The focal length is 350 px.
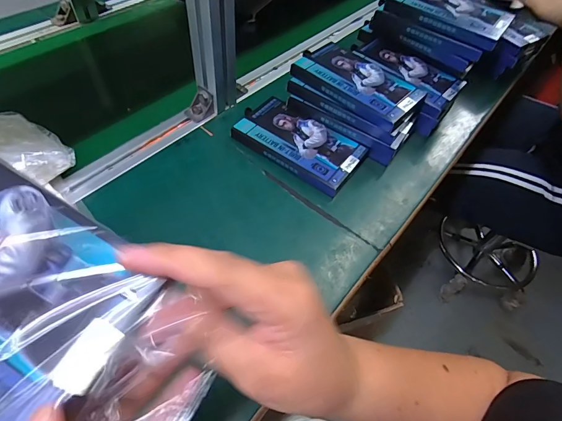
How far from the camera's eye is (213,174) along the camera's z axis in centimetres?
43.7

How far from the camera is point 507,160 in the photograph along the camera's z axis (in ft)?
3.06

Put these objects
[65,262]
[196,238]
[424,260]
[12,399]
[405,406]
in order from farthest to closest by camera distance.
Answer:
[424,260]
[196,238]
[405,406]
[65,262]
[12,399]

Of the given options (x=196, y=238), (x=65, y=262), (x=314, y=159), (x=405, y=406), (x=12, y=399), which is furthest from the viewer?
(x=314, y=159)

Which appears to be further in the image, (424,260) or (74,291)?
(424,260)

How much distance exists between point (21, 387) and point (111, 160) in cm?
34.5

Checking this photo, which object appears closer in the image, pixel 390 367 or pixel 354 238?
pixel 390 367

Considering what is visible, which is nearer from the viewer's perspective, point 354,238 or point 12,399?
point 12,399

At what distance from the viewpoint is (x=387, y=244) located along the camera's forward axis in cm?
39.9

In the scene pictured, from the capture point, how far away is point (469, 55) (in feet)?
1.60

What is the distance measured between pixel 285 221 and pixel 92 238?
0.26m

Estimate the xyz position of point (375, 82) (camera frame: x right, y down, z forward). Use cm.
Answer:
(12.7, -17.3, 46.7)

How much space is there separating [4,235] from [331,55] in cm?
45.3

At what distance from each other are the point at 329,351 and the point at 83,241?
135 millimetres

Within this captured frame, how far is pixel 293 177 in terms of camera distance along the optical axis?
1.456ft

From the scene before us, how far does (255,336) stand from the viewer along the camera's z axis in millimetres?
170

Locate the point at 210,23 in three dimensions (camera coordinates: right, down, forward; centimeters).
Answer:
(-8.1, -21.4, 39.9)

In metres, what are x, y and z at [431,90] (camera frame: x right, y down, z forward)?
(0.216, -0.172, 0.499)

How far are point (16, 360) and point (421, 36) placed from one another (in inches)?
22.75

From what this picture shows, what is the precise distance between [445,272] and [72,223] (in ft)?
4.07

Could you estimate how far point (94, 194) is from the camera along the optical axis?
0.40 meters

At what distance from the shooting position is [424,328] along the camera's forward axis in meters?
1.11

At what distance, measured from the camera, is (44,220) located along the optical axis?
0.17m
